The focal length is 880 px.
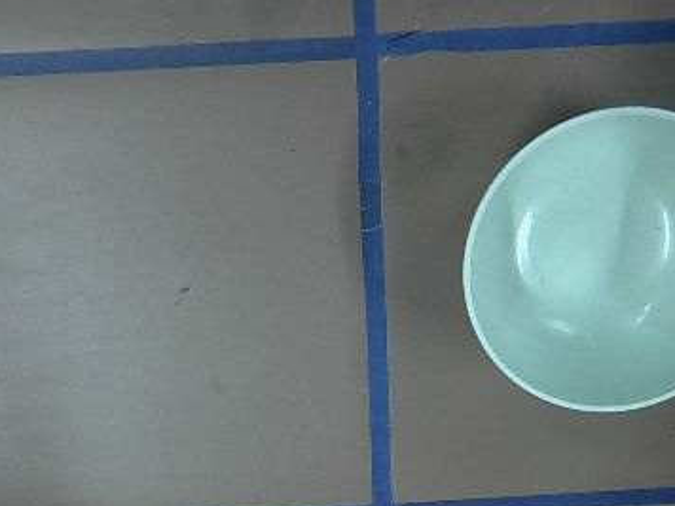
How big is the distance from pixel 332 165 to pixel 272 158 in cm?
2.9

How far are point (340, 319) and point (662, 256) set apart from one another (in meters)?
0.158

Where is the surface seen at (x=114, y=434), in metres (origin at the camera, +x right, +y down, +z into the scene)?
(-0.115, 0.094, 0.452)

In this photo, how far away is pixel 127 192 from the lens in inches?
16.69

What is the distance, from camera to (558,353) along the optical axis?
0.415m

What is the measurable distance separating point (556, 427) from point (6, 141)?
1.001 feet

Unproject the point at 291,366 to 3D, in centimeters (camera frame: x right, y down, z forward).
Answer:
(-2.4, 5.8, 44.5)

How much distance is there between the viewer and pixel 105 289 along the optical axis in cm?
43.4

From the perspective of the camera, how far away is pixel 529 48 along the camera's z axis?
16.20 inches

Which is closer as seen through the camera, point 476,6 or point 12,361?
point 476,6

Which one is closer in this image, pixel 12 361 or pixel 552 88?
pixel 552 88

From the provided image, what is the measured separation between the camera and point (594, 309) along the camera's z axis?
0.429 m

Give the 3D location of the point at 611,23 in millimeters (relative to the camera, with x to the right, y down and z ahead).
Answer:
(125, -104, 409)

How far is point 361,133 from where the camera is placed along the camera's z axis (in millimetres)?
419

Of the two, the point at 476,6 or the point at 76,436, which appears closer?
the point at 476,6

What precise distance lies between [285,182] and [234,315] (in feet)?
0.232

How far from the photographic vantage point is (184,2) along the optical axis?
0.406 m

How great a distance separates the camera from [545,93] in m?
0.416

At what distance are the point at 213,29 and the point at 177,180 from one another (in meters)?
0.071

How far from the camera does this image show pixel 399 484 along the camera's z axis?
460 millimetres

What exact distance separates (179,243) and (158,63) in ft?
0.273
